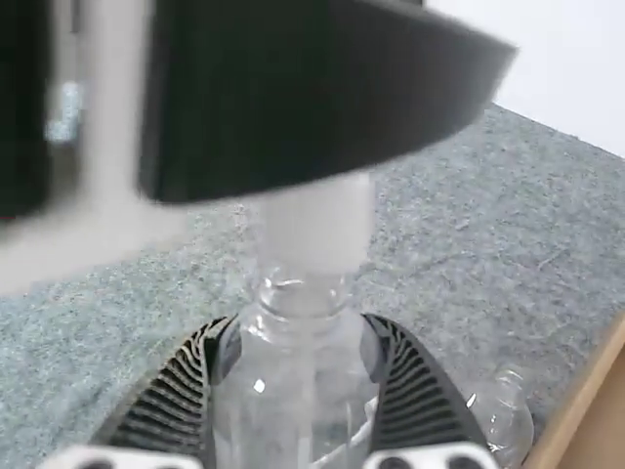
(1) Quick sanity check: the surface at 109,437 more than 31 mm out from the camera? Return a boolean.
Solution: true
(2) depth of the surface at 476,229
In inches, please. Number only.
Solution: 12
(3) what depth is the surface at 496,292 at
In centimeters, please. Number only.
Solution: 28
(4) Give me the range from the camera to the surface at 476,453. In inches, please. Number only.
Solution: 3
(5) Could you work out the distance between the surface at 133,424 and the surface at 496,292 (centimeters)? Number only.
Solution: 25
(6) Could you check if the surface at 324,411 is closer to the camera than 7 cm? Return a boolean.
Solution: false
